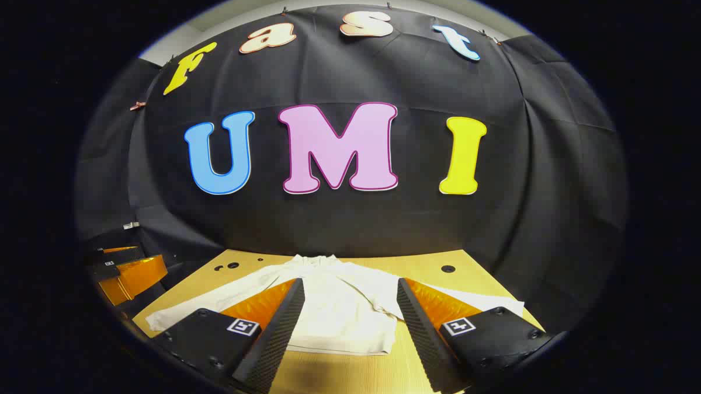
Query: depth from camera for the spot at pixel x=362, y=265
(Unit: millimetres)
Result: Close to 662 mm.
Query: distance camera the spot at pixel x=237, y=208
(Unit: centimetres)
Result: That's 60.1 cm.
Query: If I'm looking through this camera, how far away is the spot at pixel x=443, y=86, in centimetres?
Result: 48.3 cm or so.
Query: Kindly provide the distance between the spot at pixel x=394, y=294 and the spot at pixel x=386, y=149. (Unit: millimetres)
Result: I'd say 489 mm.
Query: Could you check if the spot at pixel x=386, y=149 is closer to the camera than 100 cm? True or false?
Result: true
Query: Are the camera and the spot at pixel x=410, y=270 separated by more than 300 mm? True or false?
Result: true
